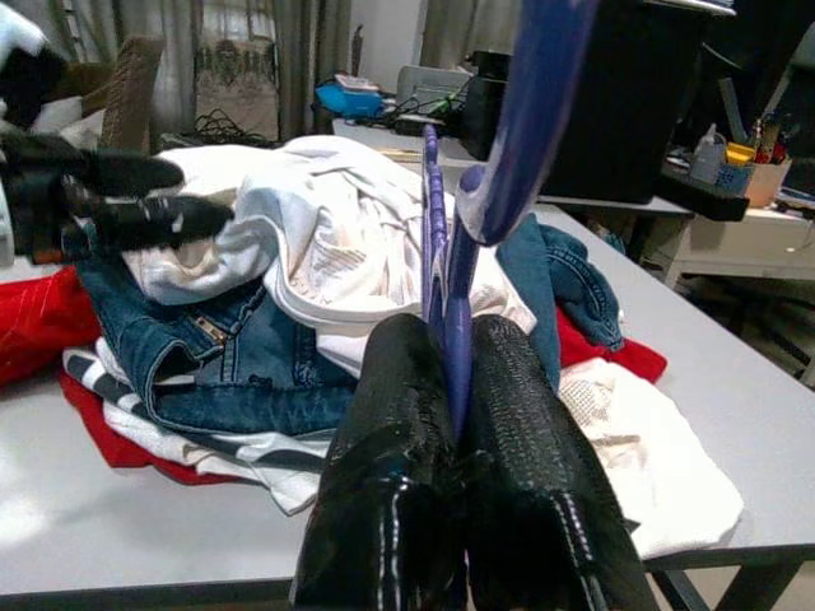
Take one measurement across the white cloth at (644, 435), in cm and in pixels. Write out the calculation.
Physical span ≈ 13.1 cm
Opposite edges: (609, 363), (700, 546)
Span in pixels = sqrt((700 - 609)^2 + (546 - 363)^2) = 204 px
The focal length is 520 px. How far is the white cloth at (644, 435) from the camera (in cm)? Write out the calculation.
Distance = focal length * physical span / span in pixels = 520 * 13.1 / 204 = 33.4 cm
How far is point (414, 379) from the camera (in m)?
0.069
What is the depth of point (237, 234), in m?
0.318
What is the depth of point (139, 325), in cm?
30.3
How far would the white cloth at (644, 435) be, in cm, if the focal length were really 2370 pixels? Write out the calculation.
Distance = focal length * physical span / span in pixels = 2370 * 13.1 / 204 = 152.2 cm
